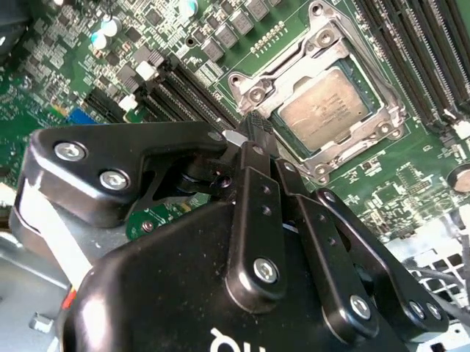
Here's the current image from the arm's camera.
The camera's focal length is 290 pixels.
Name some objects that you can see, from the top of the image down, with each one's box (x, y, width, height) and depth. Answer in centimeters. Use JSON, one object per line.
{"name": "green motherboard", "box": [0, 0, 470, 241], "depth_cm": 21.8}
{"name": "black RAM slot", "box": [355, 0, 87, 133], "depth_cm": 16.7}
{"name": "black RAM slot", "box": [410, 0, 58, 103], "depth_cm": 16.3}
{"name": "black RAM slot", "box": [383, 0, 67, 114], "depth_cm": 16.4}
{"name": "silver cylindrical capacitor", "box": [101, 16, 21, 21], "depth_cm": 14.8}
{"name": "silver cylindrical capacitor", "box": [90, 30, 20, 20], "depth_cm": 15.3}
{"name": "black RAM slot", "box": [174, 64, 65, 64], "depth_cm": 16.8}
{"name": "black RAM slot", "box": [84, 87, 42, 36], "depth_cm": 17.0}
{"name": "blue connector", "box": [67, 108, 31, 17], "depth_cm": 17.9}

